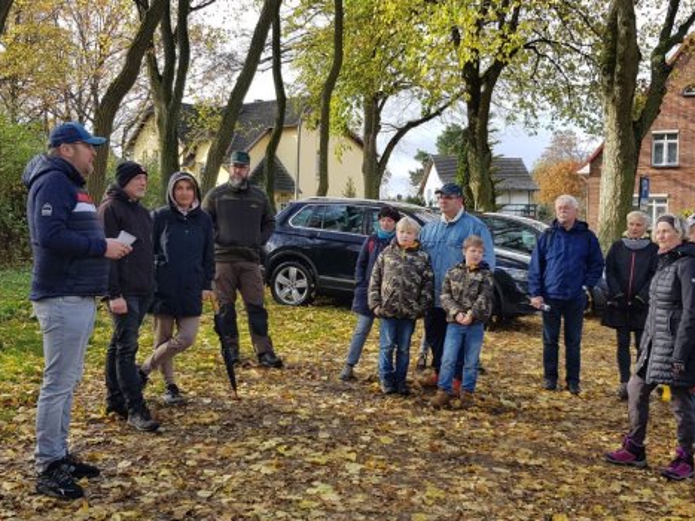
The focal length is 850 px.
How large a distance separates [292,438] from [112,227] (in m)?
2.04

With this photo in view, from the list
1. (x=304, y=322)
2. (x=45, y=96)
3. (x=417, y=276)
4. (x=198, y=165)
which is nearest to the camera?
(x=417, y=276)

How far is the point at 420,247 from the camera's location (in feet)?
26.1

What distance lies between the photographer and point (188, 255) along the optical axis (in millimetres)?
6996

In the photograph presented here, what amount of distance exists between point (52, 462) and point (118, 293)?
145cm

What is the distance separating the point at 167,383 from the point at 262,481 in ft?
7.03

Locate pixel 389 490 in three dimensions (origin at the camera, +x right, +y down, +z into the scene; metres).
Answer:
(0.27, 1.45, 5.39)

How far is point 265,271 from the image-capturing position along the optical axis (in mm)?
13787

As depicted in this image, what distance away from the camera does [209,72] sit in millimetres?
33417

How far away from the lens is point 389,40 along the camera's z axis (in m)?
24.9

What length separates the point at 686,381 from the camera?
5438 millimetres

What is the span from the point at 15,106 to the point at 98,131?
2199 cm

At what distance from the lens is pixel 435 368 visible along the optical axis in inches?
333

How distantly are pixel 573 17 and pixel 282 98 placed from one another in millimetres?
7723

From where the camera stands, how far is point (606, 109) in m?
14.8

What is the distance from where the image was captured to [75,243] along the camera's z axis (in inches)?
196

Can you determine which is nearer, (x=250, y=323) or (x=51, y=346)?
(x=51, y=346)

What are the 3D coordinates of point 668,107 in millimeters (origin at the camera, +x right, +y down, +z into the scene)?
(14377, -6830, 37281)

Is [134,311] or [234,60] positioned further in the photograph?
[234,60]

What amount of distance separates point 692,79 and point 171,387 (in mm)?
34871

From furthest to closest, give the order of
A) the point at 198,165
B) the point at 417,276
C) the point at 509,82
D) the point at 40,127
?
1. the point at 198,165
2. the point at 509,82
3. the point at 40,127
4. the point at 417,276

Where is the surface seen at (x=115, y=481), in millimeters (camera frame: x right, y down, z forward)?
(-1430, 1367, 5389)

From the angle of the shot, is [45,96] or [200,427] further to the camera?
[45,96]
